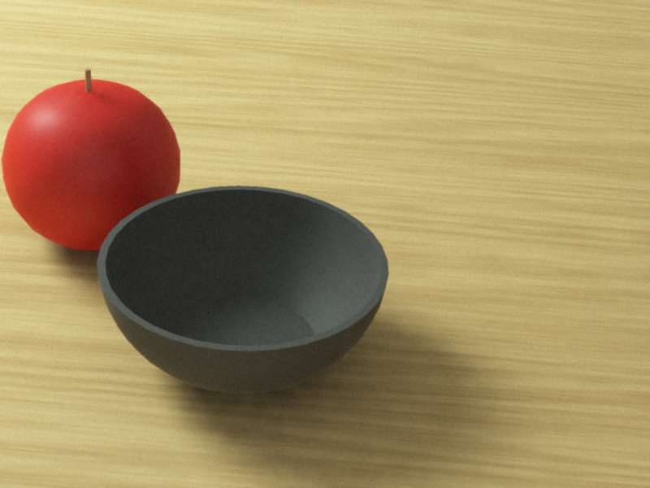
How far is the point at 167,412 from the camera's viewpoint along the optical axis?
0.466 metres

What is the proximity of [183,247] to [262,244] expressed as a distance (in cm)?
3.3

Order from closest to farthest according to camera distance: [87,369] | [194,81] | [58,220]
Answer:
1. [87,369]
2. [58,220]
3. [194,81]

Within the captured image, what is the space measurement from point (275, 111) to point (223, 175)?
2.86 inches

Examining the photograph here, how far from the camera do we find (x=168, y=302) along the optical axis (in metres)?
0.508

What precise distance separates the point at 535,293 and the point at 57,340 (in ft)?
0.659

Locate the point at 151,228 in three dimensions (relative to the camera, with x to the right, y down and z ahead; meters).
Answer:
(-0.069, -0.006, 0.506)

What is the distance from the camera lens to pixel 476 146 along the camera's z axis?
2.129 feet

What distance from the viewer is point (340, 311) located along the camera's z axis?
0.501m

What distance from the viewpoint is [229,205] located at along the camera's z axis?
0.521 m

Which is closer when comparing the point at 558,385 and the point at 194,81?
the point at 558,385

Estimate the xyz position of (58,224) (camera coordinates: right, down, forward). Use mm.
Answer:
(-109, -8, 519)

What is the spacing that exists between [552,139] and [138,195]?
243 millimetres

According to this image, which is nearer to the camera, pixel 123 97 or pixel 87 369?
pixel 87 369

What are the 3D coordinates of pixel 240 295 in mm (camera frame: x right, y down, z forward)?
(-35, 21, 521)

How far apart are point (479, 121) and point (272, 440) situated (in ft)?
0.897

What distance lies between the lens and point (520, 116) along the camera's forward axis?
0.679m

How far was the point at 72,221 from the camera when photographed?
0.515 m

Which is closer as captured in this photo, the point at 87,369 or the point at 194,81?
the point at 87,369

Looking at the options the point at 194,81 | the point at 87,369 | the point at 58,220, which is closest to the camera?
the point at 87,369

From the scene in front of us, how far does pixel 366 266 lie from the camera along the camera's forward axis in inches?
19.51

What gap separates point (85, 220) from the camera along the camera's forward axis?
515mm

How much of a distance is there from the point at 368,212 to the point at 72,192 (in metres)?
0.146
